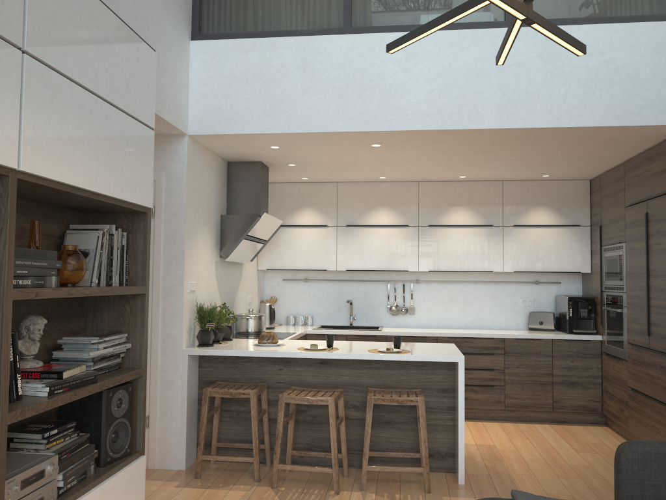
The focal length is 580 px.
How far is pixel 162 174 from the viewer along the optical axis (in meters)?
4.21

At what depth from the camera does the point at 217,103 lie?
13.8 feet

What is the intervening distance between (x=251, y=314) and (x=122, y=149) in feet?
9.51

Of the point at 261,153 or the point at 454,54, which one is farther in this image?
the point at 261,153

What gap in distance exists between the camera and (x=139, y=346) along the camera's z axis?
279 cm

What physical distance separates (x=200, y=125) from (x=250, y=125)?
0.37m

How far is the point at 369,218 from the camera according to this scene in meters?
6.11

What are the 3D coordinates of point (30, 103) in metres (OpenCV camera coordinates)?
(-1.00, -0.48, 1.90)

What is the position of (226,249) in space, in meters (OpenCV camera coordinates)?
(-0.89, 0.00, 4.81)

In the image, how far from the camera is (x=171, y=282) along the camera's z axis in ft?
13.7

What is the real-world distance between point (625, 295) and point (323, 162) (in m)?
2.84

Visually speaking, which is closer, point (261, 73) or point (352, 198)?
point (261, 73)

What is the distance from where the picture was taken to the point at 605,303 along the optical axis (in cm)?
541

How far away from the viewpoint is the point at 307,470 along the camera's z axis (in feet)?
12.1

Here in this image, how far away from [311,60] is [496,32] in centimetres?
130

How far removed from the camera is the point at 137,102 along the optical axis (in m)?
2.66

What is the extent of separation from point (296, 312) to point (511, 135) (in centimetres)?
326

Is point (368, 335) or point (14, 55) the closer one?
point (14, 55)

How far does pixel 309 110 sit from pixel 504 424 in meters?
3.49

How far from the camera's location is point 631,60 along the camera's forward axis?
12.7 feet

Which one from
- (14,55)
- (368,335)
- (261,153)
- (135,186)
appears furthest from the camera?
(368,335)

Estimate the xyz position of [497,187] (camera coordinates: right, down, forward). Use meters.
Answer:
(1.70, -0.64, 5.96)

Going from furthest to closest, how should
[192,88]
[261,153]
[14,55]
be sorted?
[261,153] > [192,88] > [14,55]
